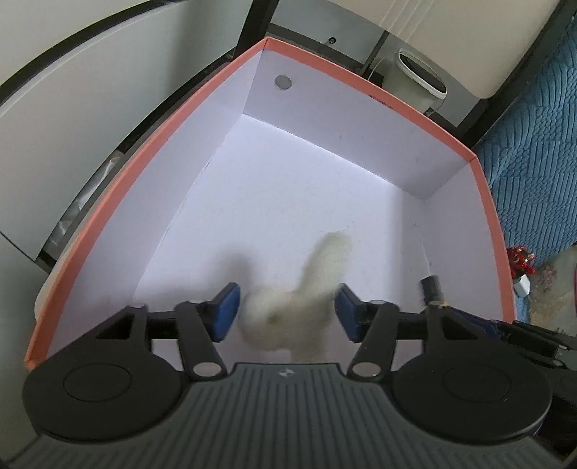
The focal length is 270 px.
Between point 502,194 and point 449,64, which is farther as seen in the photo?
point 502,194

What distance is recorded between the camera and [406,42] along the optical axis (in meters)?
0.239

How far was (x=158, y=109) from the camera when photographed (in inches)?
16.71

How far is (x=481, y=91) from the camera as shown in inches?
9.38

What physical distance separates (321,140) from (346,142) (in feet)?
0.106

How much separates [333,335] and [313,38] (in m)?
1.633

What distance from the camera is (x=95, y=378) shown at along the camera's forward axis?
47 mm

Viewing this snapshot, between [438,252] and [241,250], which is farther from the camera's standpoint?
[438,252]

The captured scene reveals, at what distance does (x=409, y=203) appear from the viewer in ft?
1.180

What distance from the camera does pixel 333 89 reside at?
27.7 centimetres

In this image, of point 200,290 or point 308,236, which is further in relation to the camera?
point 308,236

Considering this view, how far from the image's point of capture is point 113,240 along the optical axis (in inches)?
5.01

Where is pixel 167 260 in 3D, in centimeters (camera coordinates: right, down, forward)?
(-10.3, 2.9, 21.7)

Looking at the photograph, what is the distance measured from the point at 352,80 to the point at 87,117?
316 mm

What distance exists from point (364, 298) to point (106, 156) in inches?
15.61

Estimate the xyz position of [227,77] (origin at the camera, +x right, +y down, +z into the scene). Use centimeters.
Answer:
(-4.9, -12.5, 19.8)

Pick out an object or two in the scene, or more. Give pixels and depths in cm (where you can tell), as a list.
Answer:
- white bin (420, 79): 102.6 cm
- blurred white fluffy toy (310, 289)
- pink-rimmed box (483, 202): 25.1 cm

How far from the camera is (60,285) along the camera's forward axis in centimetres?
8.3
